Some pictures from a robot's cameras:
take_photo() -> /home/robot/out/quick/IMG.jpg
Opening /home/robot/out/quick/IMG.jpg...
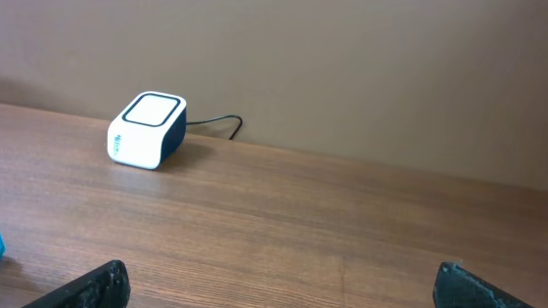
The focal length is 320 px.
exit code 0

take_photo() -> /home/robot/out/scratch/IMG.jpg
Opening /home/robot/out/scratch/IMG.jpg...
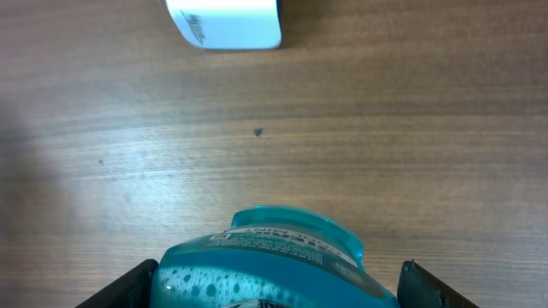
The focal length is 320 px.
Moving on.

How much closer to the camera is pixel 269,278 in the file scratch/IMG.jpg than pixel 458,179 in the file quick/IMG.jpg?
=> 53.7cm.
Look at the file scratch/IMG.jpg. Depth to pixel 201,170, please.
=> 29.3cm.
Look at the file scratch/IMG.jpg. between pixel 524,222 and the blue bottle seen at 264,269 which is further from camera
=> Pixel 524,222.
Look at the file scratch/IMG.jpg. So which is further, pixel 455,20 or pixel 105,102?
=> Pixel 105,102.
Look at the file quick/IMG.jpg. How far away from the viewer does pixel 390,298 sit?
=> 32.4cm.
